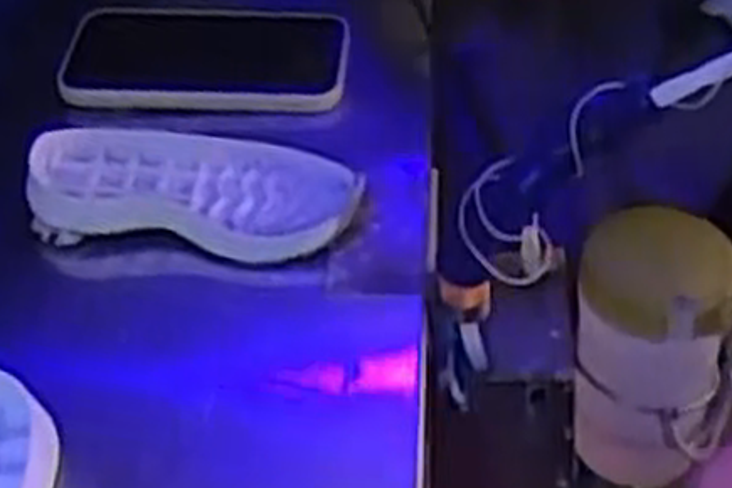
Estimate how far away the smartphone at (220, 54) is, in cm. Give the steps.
Edge pixels: (64, 58), (347, 64)
Actual size across the view ≈ 15.6 cm
Size in the image = sqrt((347 - 64)^2 + (64 - 58)^2) = 283 px
Focal length ≈ 1330 px
Depth = focal length * actual size / size in the image = 1330 * 15.6 / 283 = 73.3 cm
